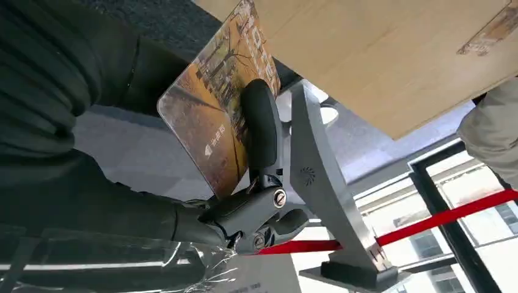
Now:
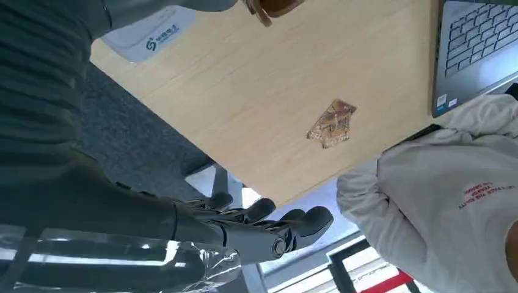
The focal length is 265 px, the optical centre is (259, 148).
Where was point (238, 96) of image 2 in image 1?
[382, 17]
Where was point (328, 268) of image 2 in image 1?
[409, 176]
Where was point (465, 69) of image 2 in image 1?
out of view
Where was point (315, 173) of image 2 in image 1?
[452, 95]
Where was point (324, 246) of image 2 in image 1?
[406, 155]
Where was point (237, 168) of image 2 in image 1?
[360, 107]
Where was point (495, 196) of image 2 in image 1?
out of view
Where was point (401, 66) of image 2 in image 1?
out of view
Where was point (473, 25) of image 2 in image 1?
out of view
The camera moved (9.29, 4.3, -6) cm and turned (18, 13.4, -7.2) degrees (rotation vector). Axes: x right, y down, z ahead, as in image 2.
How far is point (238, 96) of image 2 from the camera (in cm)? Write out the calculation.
Same point in image 1: (382, 17)
Lens distortion: small
Corrected for the turn = (382, 17) rotated by (-18, -13.4, 7.2) degrees = (314, 125)
Parallax in x = 314 - 238 = 76 px
Pixels from centre = 314 - 259 = 55 px
Depth = (focal length · move right - pixels from centre · move ahead) / parallax = (265 · 9.29 - 55 · (-6)) / 76 = (2461.85 - (-330)) / 76 = 2791.85 / 76 = 36.7 cm
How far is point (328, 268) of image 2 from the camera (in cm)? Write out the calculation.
Same point in image 1: (409, 176)
Lens distortion: small
Corrected for the turn = (409, 176) rotated by (-18, -13.4, 7.2) degrees = (335, 274)
Parallax in x = 335 - 328 = 7 px, too small to triangulate
Estimated depth ≈ 359.8 cm
